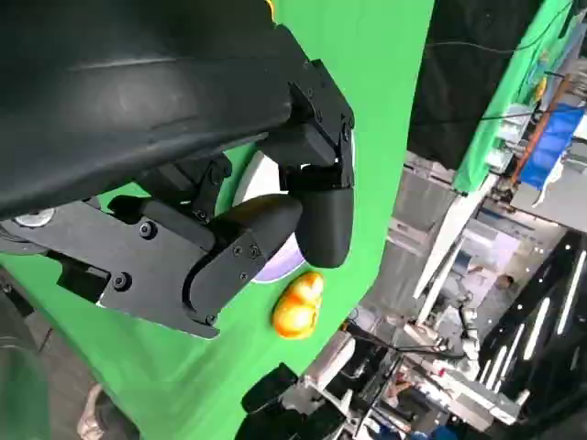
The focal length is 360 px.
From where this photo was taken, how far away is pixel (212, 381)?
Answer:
0.441 m
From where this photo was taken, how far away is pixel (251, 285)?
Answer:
0.418 m
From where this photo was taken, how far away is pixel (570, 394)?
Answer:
3.161 m
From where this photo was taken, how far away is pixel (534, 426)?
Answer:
3.344 m
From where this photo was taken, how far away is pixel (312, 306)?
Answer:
0.514 m
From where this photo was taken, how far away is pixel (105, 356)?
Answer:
0.276 m
